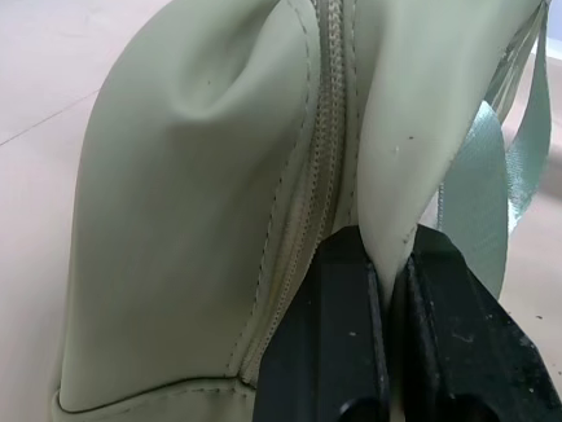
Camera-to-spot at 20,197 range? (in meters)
approximately 0.276 m
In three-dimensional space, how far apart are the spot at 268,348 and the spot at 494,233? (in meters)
approximately 0.071 m
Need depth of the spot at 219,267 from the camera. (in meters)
approximately 0.100 m
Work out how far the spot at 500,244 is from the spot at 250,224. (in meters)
approximately 0.060 m
